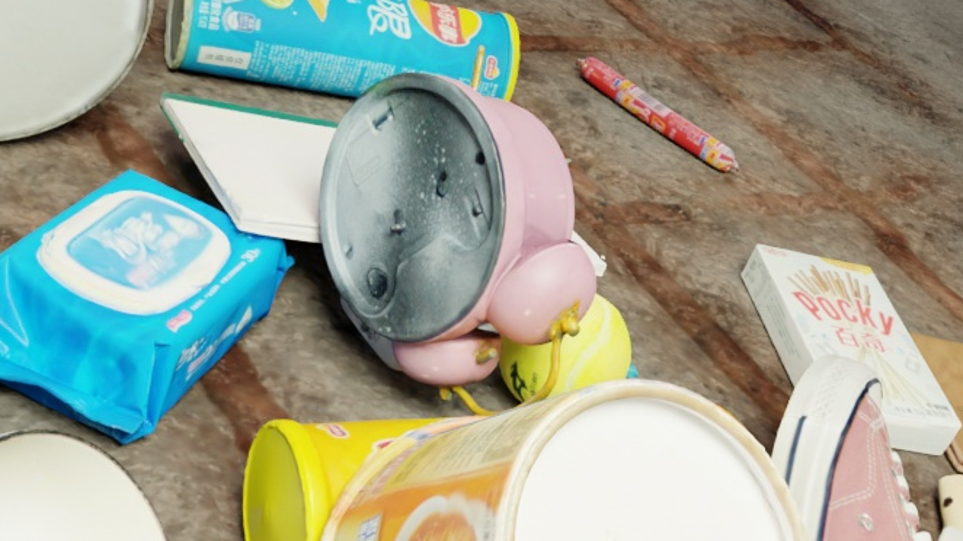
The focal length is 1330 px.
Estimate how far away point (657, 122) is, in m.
0.966
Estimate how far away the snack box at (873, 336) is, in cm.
79.7
